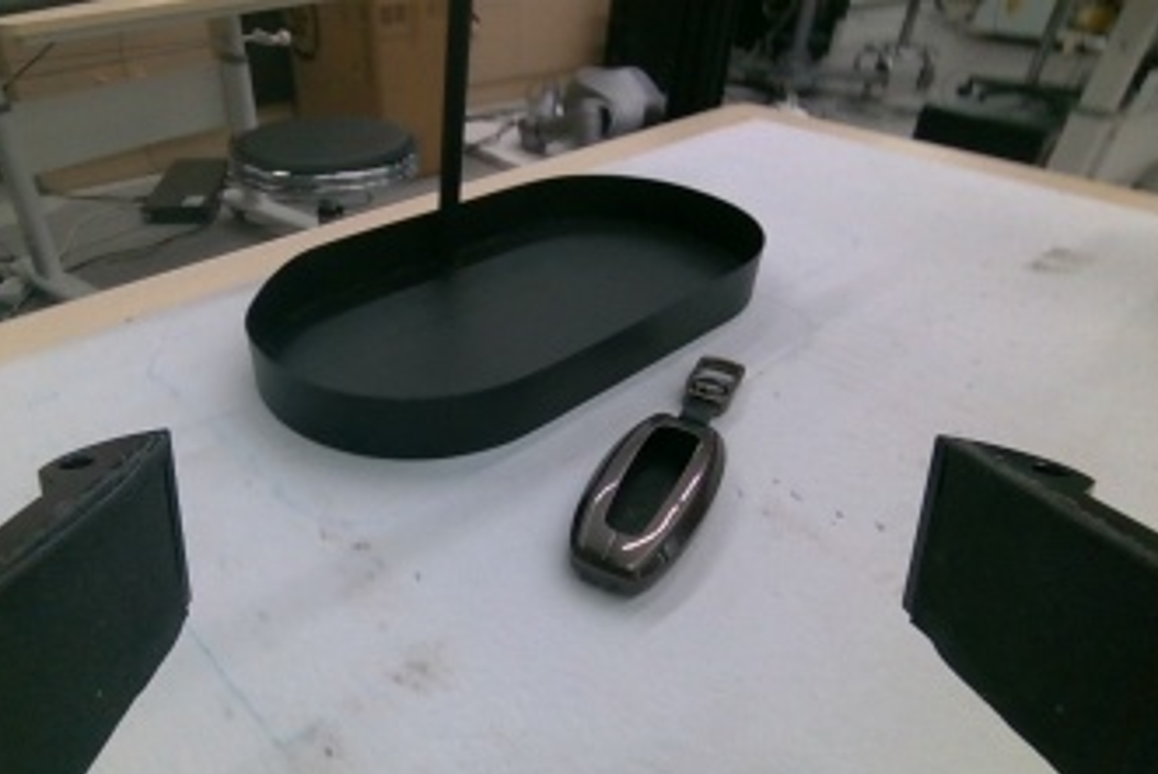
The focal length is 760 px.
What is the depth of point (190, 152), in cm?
249.9
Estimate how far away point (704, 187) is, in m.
0.57
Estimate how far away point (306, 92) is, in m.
2.46
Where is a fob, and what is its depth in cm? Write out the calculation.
Pixel: (645, 502)
Edges: (616, 444), (707, 502)
Apparent size = sqrt((707 - 616)^2 + (502 - 444)^2) = 108 px
True size ≈ 3.8 cm
Distance = focal length * true size / apparent size = 760 * 3.8 / 108 = 26.7 cm
